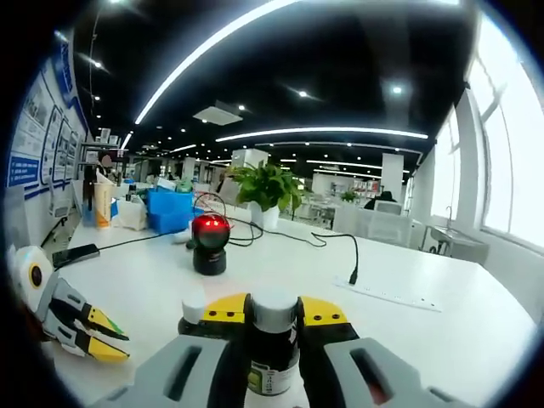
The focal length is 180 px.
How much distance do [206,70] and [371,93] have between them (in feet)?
9.300

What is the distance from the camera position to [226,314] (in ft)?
0.251

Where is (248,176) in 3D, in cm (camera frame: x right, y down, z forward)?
(-13.9, -15.1, 78.6)

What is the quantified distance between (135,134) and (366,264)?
24.460 ft

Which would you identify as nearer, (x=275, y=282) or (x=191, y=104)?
(x=275, y=282)

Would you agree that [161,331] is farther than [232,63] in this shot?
No

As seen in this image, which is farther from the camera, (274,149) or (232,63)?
(274,149)

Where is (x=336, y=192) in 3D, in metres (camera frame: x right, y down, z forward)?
(1.612, -0.503, 4.961)

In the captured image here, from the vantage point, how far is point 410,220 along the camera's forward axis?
32.73 inches

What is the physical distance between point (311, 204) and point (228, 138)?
10.115 ft

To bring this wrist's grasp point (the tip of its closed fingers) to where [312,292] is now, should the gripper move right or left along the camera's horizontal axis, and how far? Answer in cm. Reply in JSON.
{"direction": "right", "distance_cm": 5.9}

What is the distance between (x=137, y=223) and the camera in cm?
51.2

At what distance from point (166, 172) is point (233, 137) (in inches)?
102.66

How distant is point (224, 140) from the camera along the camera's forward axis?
4.976m

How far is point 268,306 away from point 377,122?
415.0cm

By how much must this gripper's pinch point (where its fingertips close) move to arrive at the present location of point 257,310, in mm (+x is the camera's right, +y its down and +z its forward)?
(-24, 2, -38)

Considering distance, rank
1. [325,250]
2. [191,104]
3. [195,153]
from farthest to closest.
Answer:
[195,153] → [191,104] → [325,250]

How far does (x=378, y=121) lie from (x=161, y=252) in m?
4.065

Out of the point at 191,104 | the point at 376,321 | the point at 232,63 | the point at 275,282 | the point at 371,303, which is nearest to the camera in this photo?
the point at 376,321

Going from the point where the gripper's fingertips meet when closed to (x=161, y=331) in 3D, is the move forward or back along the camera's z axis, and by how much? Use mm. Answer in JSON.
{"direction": "forward", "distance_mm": 42}

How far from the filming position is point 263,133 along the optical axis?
4.620 metres

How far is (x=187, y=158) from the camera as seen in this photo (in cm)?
499.8

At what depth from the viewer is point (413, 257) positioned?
61.8 centimetres

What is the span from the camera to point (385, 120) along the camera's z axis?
289.8 centimetres

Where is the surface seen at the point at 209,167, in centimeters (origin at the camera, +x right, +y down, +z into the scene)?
(-209.3, -125.8, 496.9)

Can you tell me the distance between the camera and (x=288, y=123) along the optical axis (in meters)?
4.088

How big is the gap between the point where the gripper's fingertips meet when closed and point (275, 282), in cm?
28.2
